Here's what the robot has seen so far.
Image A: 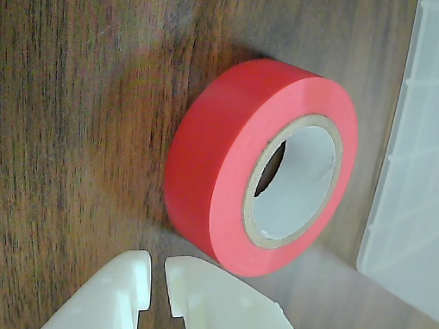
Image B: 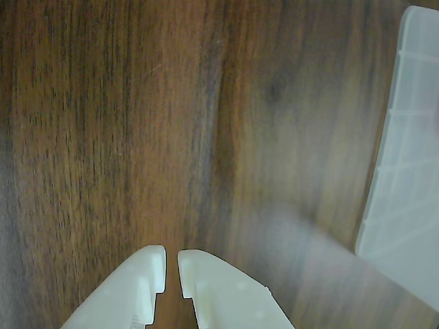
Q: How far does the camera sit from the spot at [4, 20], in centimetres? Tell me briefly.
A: Looks like 11.7 centimetres.
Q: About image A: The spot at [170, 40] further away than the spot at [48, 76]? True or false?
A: True.
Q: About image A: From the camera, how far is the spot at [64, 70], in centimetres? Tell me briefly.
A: Close to 11.7 centimetres.
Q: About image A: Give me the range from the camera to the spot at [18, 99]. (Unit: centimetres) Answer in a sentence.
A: That's 11.1 centimetres.
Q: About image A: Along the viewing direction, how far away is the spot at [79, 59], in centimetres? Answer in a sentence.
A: The depth is 11.9 centimetres.
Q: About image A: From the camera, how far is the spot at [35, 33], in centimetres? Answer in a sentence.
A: The camera is 10.7 centimetres from the spot at [35, 33].
